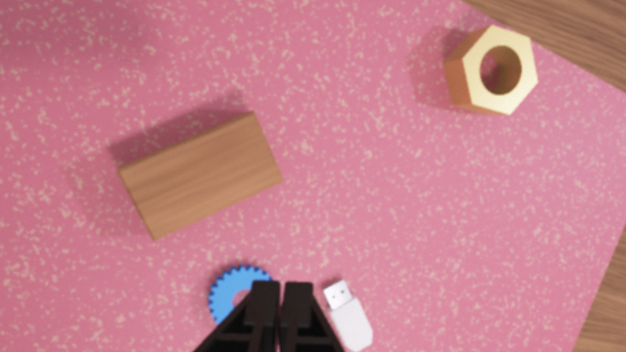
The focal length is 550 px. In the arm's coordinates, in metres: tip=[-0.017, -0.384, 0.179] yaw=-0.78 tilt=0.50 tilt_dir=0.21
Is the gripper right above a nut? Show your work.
Nut: pixel (508, 64)
Spot straight below the gripper: (224, 216)
Offset right in the picture ~ 0.144 m
Offset up in the picture ~ 0.082 m
Picture right, in the arm's axes = (cos(yaw), sin(yaw)) = (cos(-0.78), sin(-0.78)) = (0.711, -0.703)
Picture up, in the arm's axes = (-sin(yaw), cos(yaw)) = (0.703, 0.711)
Move = offset right * picture right + offset up * picture up = 0.144 * (0.711, -0.703) + 0.082 * (0.703, 0.711) = (0.160, -0.043) m
Target = tip + move = (-0.017, -0.384) + (0.160, -0.043) = (0.143, -0.427) m
Length of the move = sqrt(0.160**2 + (-0.043)**2) = 0.166 m
Lined up (within 0.02 m)? 0.166 >= 0.02, so no
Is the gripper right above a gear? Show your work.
Gear: pixel (231, 287)
Spot straight below the gripper: (224, 216)
Offset right in the picture ~ 0.003 m
Offset up in the picture ~ -0.033 m
Picture right, in the arm's axes = (cos(yaw), sin(yaw)) = (cos(-0.78), sin(-0.78)) = (0.711, -0.703)
Picture up, in the arm's axes = (-sin(yaw), cos(yaw)) = (0.703, 0.711)
Move = offset right * picture right + offset up * picture up = 0.003 * (0.711, -0.703) + (-0.033) * (0.703, 0.711) = (-0.021, -0.026) m
Target = tip + move = (-0.017, -0.384) + (-0.021, -0.026) = (-0.038, -0.410) m
Length of the move = sqrt((-0.021)**2 + (-0.026)**2) = 0.033 m
Lined up (within 0.02 m)? 0.033 >= 0.02, so no
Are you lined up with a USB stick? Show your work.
USB stick: pixel (347, 316)
Spot straight below the gripper: (224, 216)
Offset right in the picture ~ 0.064 m
Offset up in the picture ~ -0.052 m
Picture right, in the arm's axes = (cos(yaw), sin(yaw)) = (cos(-0.78), sin(-0.78)) = (0.711, -0.703)
Picture up, in the arm's axes = (-sin(yaw), cos(yaw)) = (0.703, 0.711)
Move = offset right * picture right + offset up * picture up = 0.064 * (0.711, -0.703) + (-0.052) * (0.703, 0.711) = (0.009, -0.082) m
Target = tip + move = (-0.017, -0.384) + (0.009, -0.082) = (-0.008, -0.466) m
Length of the move = sqrt(0.009**2 + (-0.082)**2) = 0.082 m
Lined up (within 0.02 m)? 0.082 >= 0.02, so no
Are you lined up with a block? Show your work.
Block: pixel (201, 174)
Spot straight below the gripper: (224, 216)
Offset right in the picture ~ -0.012 m
Offset up in the picture ~ 0.022 m
Picture right, in the arm's axes = (cos(yaw), sin(yaw)) = (cos(-0.78), sin(-0.78)) = (0.711, -0.703)
Picture up, in the arm's axes = (-sin(yaw), cos(yaw)) = (0.703, 0.711)
Move = offset right * picture right + offset up * picture up = -0.012 * (0.711, -0.703) + 0.022 * (0.703, 0.711) = (0.007, 0.024) m
Target = tip + move = (-0.017, -0.384) + (0.007, 0.024) = (-0.010, -0.360) m
Length of the move = sqrt(0.007**2 + 0.024**2) = 0.025 m
Lined up (within 0.02 m)? 0.025 >= 0.02, so no
